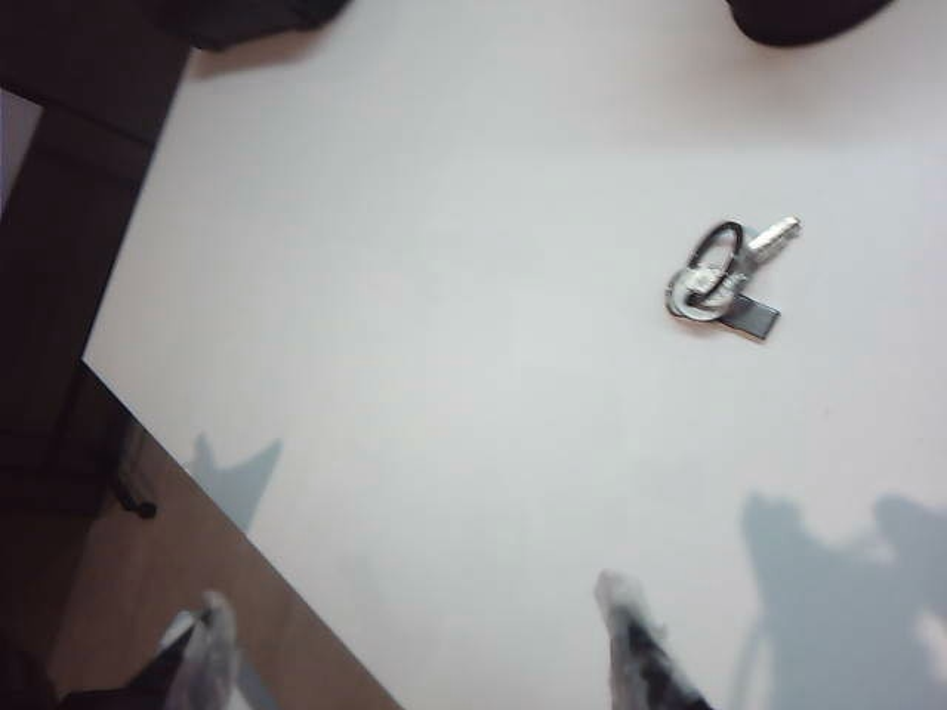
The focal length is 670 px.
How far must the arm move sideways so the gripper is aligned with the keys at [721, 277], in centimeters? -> right: 10.0 cm
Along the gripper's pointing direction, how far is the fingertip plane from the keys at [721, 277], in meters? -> 0.184 m
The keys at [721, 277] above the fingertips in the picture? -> yes
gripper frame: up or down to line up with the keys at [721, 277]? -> down
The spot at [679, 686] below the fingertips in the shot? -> yes
